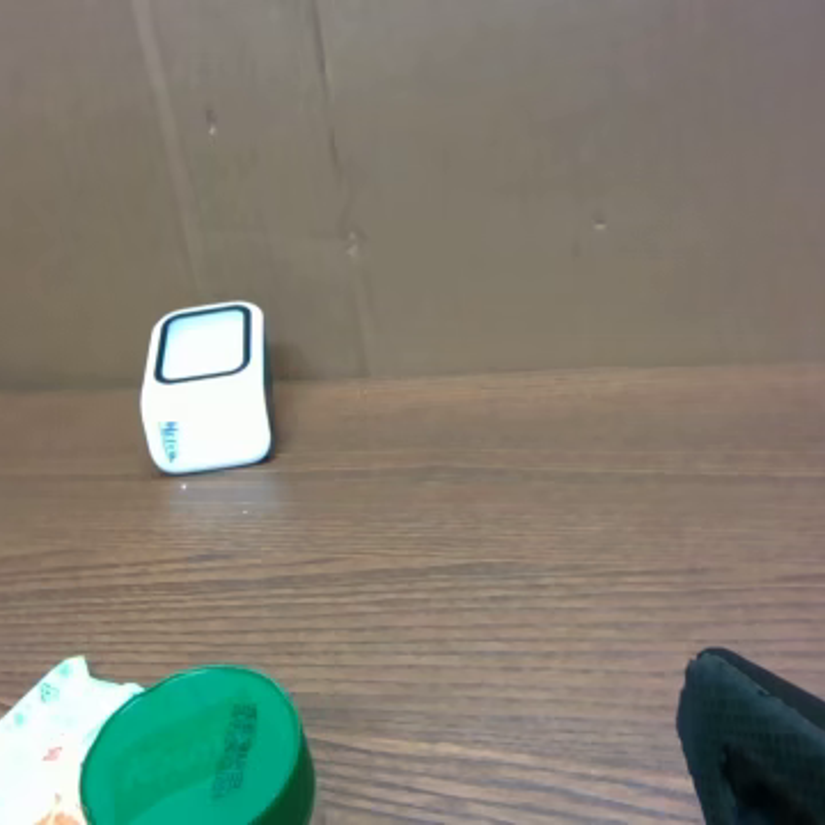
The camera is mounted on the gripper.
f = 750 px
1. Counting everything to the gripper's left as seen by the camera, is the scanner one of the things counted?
yes
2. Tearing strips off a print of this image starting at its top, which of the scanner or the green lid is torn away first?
the scanner
